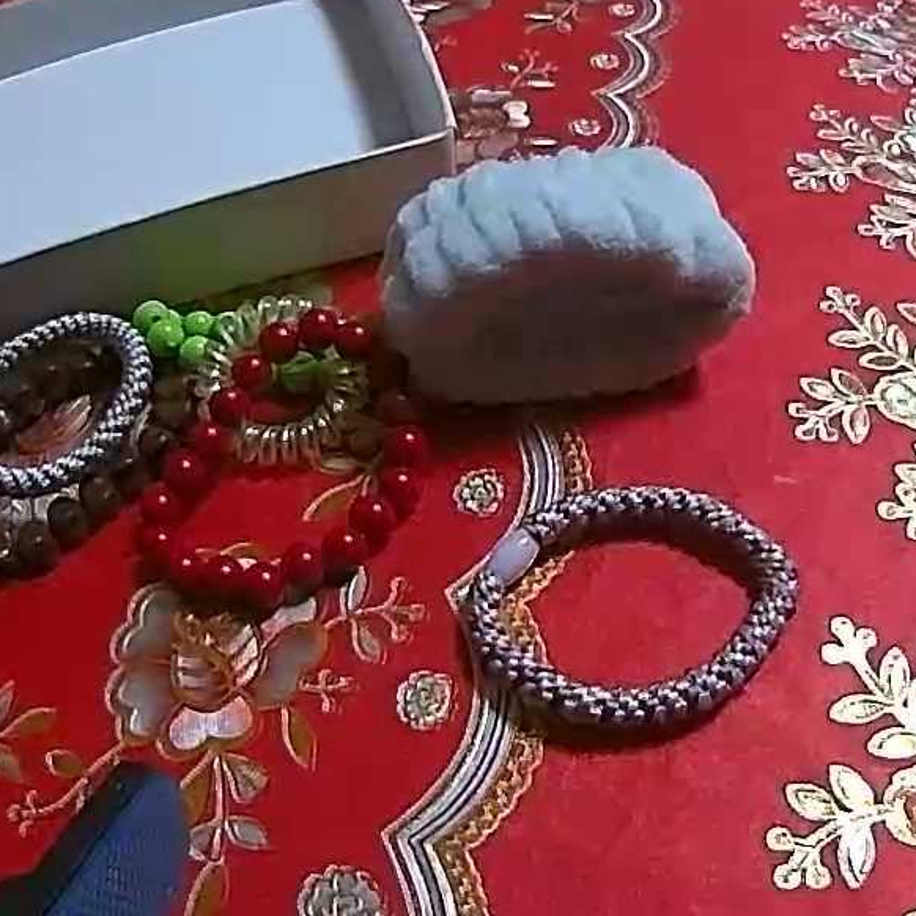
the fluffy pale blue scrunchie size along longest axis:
81 millimeters
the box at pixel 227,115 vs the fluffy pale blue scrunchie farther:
the box
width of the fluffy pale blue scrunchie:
56 millimeters
